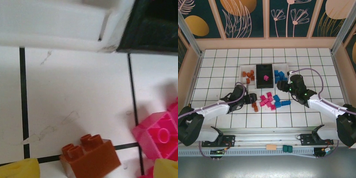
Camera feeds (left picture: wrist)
[request] Determine the axial distance between the fingertips and the brown brick at 90,163. Reply in plain English.
[reply] The approach depth from the fingertips to the brown brick at 90,163 is about 1.2 centimeters.
[request] Which direction and how far sideways to align the fingertips with the brown brick at 90,163? Reply in plain English.
[reply] I need to move sideways to line up with the brown brick at 90,163, and the move is 0.4 centimeters to the left.
[request] What two moves in the plane at right angles to the fingers would put the TCP in line with the black bin at 172,30? Reply in plain English.
[reply] You point straight at the black bin at 172,30 after moving 6.2 centimeters to the right and 6.5 centimeters up.
